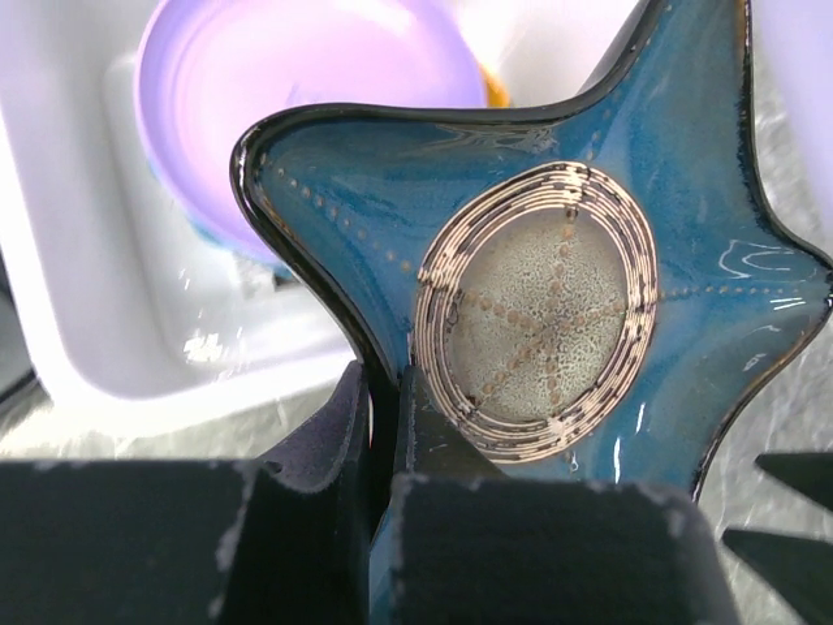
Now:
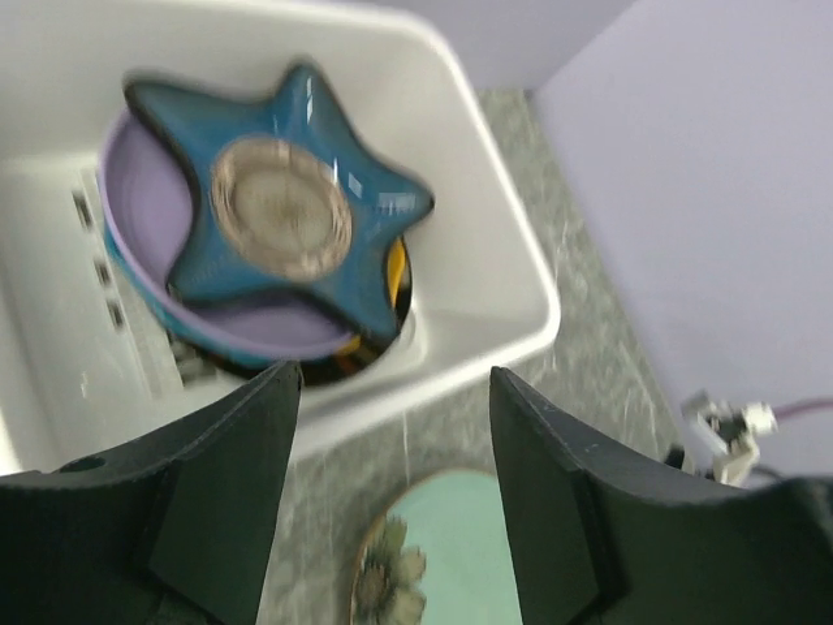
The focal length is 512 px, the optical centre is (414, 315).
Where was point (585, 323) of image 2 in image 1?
hidden
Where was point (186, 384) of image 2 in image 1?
[278, 287]
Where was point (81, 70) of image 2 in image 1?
out of view
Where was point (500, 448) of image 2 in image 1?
on the gripper
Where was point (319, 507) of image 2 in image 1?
hidden
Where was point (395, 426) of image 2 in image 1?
hidden
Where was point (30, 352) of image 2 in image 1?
[140, 246]
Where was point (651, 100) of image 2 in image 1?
out of view
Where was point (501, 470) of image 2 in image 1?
on the gripper
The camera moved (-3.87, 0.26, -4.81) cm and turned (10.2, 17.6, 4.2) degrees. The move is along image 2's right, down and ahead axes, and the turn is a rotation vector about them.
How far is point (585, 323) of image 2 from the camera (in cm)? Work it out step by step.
Match in image 1: hidden, so can't triangulate
Estimated depth ≈ 66.2 cm
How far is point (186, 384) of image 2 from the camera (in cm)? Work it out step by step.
Match in image 1: (278, 287)
Lens distortion: small
Corrected for the turn = (278, 287) rotated by (-10.2, -17.6, -4.2) degrees = (87, 400)
Shift in x = 87 − 186 = -99 px
Pixels from centre = 87 − 414 = -327 px
Depth = (focal length × move right − pixels from centre × move ahead) / shift = (512 × (-3.87) − (-327) × (-4.81)) / (-99) = (-1981.44 − 1572.87) / (-99) = -3554.31 / (-99) = 35.9 cm
